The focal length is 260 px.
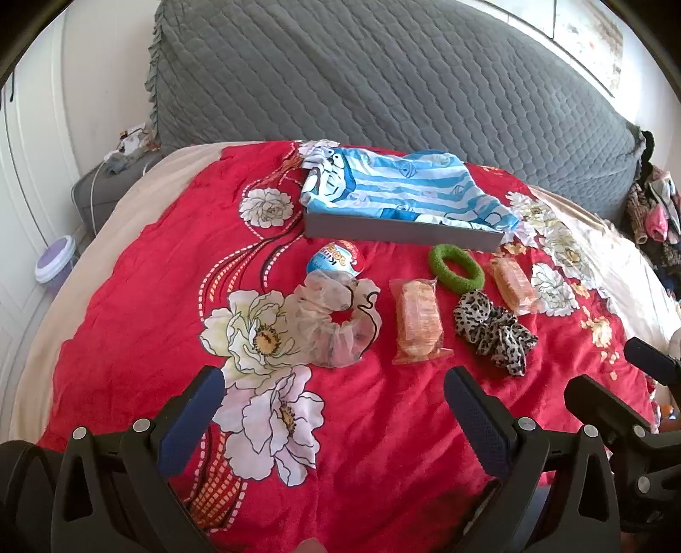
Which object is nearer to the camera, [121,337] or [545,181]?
[121,337]

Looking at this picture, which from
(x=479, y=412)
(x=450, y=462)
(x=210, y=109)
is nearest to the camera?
(x=479, y=412)

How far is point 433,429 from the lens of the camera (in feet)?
0.62

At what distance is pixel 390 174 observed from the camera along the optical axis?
483mm

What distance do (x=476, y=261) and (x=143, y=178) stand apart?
0.73 m

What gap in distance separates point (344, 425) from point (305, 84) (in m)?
0.74

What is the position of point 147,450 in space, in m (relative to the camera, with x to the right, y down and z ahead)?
(-0.055, 0.046, 0.051)

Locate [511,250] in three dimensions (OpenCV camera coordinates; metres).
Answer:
(0.280, -0.065, 0.351)

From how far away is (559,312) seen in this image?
10.59 inches

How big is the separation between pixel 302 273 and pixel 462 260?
0.684ft

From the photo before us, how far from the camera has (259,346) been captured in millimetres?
243

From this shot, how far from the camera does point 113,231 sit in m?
0.34

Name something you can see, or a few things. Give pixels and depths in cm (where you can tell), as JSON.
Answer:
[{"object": "grey tray", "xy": [400, 232], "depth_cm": 34.2}, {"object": "green ring scrunchie", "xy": [456, 268]}, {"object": "sheer beige scrunchie", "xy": [336, 323], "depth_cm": 23.1}, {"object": "Kinder egg", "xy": [336, 260], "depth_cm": 28.3}, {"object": "lavender tub", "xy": [55, 264]}, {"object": "leopard scrunchie", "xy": [494, 332], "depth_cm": 22.2}]

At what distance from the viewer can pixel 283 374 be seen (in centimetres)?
21.1

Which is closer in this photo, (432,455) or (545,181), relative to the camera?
(432,455)

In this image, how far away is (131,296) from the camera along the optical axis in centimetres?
23.3

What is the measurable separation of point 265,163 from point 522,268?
0.51m

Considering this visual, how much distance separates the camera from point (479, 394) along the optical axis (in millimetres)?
83
